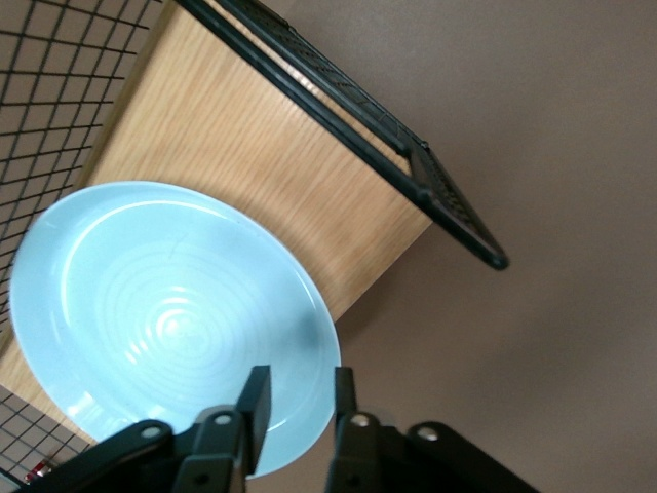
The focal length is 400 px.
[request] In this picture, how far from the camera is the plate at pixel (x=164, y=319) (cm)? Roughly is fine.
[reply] The depth of the plate at pixel (x=164, y=319) is 22 centimetres.
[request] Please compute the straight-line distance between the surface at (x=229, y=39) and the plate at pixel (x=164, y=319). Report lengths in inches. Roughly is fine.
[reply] Straight-line distance, the surface at (x=229, y=39) to the plate at pixel (x=164, y=319): 6 inches.
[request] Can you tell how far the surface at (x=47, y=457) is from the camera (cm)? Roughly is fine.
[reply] The camera sees the surface at (x=47, y=457) at a depth of 54 centimetres.
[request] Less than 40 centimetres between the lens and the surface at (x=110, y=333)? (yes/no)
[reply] yes
